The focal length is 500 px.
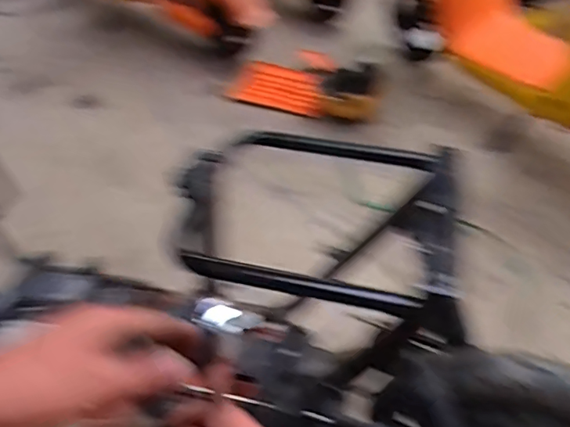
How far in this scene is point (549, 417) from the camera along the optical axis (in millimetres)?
629

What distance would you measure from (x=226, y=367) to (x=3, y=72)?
2014mm

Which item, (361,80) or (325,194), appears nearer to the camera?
(325,194)

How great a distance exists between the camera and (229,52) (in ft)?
6.159

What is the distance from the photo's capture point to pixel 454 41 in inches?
74.08

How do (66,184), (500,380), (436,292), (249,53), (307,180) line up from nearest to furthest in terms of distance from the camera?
(436,292), (500,380), (307,180), (66,184), (249,53)

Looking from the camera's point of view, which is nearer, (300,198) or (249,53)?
(300,198)

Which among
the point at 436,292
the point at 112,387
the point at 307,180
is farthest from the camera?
the point at 307,180

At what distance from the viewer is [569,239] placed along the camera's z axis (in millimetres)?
1383

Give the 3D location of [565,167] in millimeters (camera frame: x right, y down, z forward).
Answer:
(931, -152, 1623)

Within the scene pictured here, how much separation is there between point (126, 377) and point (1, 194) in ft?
2.197

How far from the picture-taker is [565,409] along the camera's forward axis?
23.66 inches

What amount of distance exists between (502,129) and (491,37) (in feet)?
1.145

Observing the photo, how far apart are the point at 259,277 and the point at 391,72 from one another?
5.740 feet

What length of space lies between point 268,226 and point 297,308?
79.1 centimetres

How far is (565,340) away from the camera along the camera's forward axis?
3.633 ft

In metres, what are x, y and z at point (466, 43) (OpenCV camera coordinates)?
(0.681, -0.640, 1.856)

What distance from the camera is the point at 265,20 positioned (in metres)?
1.854

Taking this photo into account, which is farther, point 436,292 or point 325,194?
point 325,194

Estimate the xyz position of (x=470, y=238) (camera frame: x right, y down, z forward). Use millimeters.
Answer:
(452, 62, 1204)

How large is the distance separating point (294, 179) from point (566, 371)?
1008 millimetres

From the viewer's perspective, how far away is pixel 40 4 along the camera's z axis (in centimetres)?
211.5

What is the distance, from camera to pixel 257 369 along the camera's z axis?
2.377 ft
